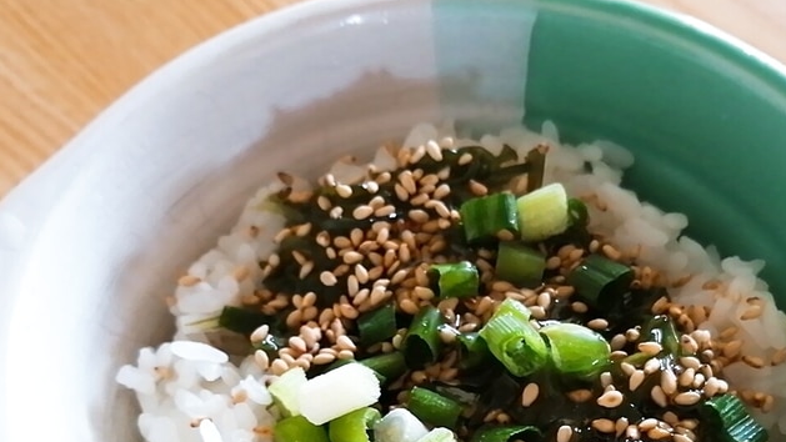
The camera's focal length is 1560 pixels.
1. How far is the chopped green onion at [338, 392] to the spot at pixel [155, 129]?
Somewhere around 5.1 centimetres.
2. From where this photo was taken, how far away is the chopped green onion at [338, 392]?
Depth: 22.6 centimetres.
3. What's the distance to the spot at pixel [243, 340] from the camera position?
I'd say 25.2 centimetres.
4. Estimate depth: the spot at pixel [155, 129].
Looks like 23.8 centimetres.
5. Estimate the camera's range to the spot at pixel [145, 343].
Estimated at 25.1 centimetres.
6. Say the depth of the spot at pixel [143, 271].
Approximately 24.8 centimetres.
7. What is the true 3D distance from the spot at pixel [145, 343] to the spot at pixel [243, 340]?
Just about 1.6 centimetres.
